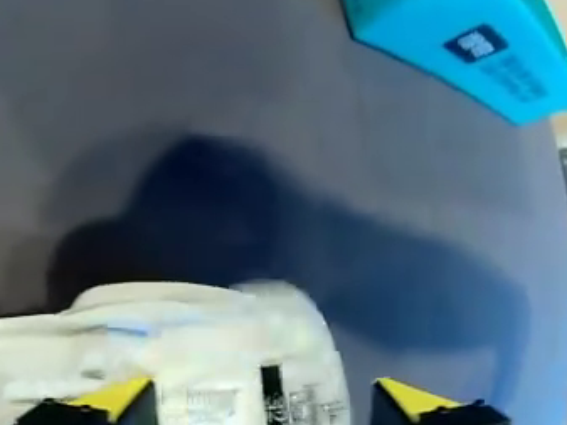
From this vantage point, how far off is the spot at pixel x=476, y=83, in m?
0.355 metres

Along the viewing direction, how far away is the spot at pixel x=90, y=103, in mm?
170 millimetres

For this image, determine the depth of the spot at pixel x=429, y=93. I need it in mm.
337 millimetres

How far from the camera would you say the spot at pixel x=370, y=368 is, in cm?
23.6 centimetres

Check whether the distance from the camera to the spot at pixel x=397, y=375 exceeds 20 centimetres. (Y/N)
Y

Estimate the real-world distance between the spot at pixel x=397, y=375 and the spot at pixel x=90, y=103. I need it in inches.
11.3 inches

